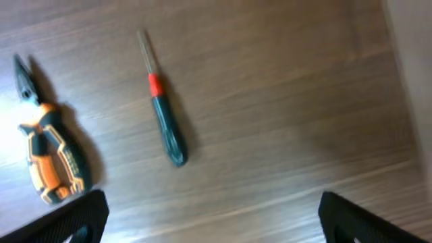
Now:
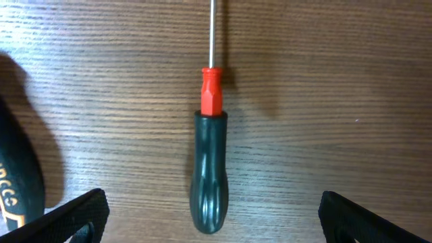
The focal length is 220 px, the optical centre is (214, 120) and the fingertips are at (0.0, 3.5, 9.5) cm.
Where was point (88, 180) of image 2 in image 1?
[112, 159]
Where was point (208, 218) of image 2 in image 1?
[173, 152]
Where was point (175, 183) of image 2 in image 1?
[157, 147]
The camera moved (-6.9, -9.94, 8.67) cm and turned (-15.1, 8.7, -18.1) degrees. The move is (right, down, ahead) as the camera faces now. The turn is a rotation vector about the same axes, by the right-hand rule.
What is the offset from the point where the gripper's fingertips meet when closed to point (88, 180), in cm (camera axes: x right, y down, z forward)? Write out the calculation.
Same point in image 1: (112, 159)
Lens distortion: small
Without the rotation = (112, 159) rotated by (15.1, -8.7, 18.1) degrees = (69, 60)
Shift in y = 60 - 180 = -120 px
Pixels from centre = 60 - 120 = -60 px
Depth = (focal length * move down - pixels from centre * move ahead) / shift = (220 * (-9.94) - (-60) * 8.67) / (-120) = (-2186.8 - (-520.2)) / (-120) = -1666.6 / (-120) = 13.9 cm
Right of the camera = (x - centre x) * depth / focal length = (88 - 214) * 13.9 / 220 = -8.0 cm
Down from the camera = (y - centre y) * depth / focal length = (180 - 120) * 13.9 / 220 = 3.8 cm
From the fingertips = (right, down, depth) - fingertips = (-8.0, 3.8, 13.9) - (0.0, 3.5, 9.5) = (-8.0, 0.3, 4.4) cm
Would closing now pinch that exact spot? no
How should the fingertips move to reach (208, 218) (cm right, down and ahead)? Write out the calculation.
Same point in image 1: (173, 152)
Lens distortion: small
Without the rotation = (173, 152) rotated by (15.1, -8.7, 18.1) degrees = (138, 74)
Shift in y = 74 - 218 = -144 px
Pixels from centre = 74 - 120 = -46 px
Depth = (focal length * move down - pixels from centre * move ahead) / shift = (220 * (-9.94) - (-46) * 8.67) / (-144) = (-2186.8 - (-398.82)) / (-144) = -1787.98 / (-144) = 12.4 cm
Right of the camera = (x - centre x) * depth / focal length = (208 - 214) * 12.4 / 220 = -0.3 cm
Down from the camera = (y - centre y) * depth / focal length = (218 - 120) * 12.4 / 220 = 5.5 cm
From the fingertips = (right, down, depth) - fingertips = (-0.3, 5.5, 12.4) - (0.0, 3.5, 9.5) = (-0.3, 2.0, 2.9) cm
Would closing now pinch that exact spot? no
